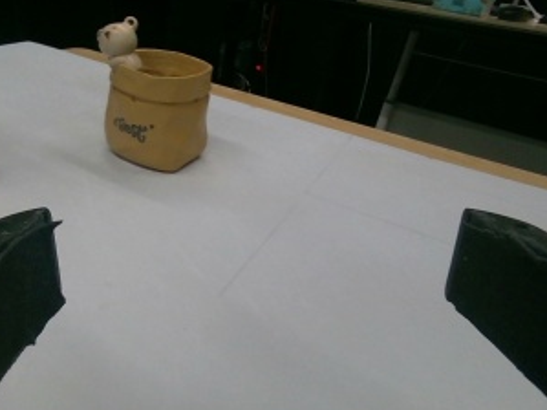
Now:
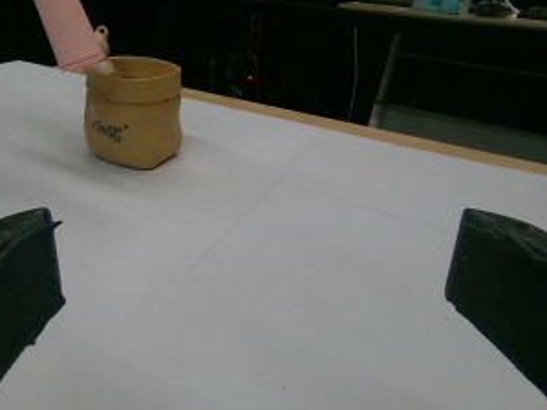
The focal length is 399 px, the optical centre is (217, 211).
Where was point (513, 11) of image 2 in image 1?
[534, 16]
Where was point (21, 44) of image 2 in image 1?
[27, 21]
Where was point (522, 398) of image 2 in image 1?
out of view
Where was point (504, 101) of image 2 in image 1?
[516, 107]
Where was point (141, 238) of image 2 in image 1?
[168, 252]
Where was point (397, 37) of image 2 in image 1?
[413, 35]
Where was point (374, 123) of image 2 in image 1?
[383, 123]
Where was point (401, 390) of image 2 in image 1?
out of view
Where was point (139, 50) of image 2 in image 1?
[149, 34]
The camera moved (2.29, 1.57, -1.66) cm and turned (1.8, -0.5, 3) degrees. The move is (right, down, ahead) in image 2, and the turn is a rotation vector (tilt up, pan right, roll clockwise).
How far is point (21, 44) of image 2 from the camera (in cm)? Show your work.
Same point in image 1: (27, 21)
Lens distortion: small
With the camera's turn undone = (27, 21) rotated by (-1.8, 0.5, -3) degrees = (25, 47)
Parallax in x = 25 − 21 = 4 px, too small to triangulate
Estimated depth ≈ 134.9 cm
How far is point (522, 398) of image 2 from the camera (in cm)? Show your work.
Same point in image 1: out of view, so can't triangulate
Estimated depth ≈ 16.8 cm
